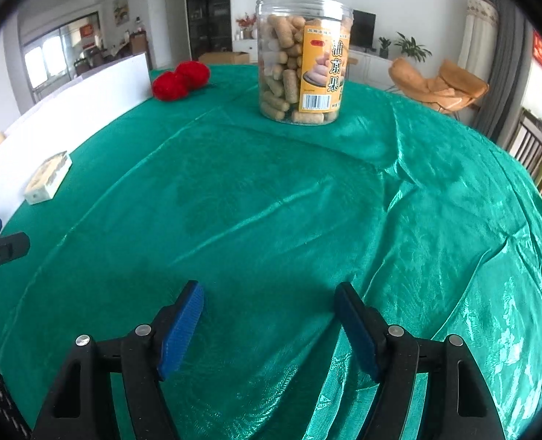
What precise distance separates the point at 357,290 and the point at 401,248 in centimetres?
4.9

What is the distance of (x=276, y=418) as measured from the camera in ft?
0.242

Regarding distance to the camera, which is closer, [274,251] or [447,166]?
[274,251]

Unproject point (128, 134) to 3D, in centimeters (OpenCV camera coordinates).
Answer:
(-19.3, -11.8, 24.6)

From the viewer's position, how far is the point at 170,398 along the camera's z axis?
0.076m

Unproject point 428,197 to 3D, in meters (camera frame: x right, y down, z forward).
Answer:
(0.145, -0.021, 0.170)

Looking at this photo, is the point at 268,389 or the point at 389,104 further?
the point at 389,104

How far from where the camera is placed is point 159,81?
284mm

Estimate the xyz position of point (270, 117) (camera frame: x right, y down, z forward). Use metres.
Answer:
(0.000, -0.122, 0.249)

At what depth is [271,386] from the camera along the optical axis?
0.085 meters

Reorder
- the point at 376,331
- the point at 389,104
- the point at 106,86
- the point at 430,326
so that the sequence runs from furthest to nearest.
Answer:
the point at 389,104
the point at 106,86
the point at 430,326
the point at 376,331

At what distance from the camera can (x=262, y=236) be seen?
0.142 metres

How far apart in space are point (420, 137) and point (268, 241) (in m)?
0.270

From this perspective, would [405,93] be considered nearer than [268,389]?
No

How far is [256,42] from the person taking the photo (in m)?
2.268

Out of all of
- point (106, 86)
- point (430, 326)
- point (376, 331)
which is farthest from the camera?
point (106, 86)

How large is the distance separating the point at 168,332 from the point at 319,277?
85mm

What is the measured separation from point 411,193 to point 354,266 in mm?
101

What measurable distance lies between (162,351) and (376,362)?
7.3 cm

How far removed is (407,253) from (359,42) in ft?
9.378

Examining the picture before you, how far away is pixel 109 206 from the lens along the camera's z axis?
0.521ft

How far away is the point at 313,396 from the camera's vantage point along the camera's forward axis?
3.17 inches

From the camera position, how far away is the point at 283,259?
0.430 ft
